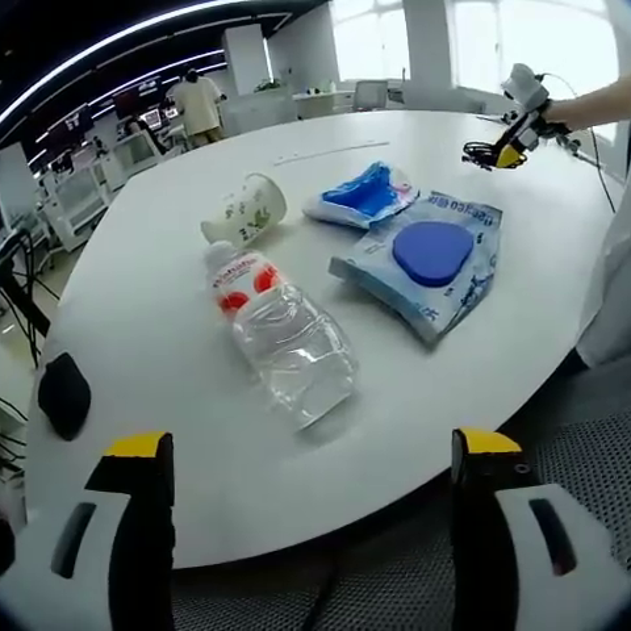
**How broad is the bottle at x=296, y=347?**
53mm

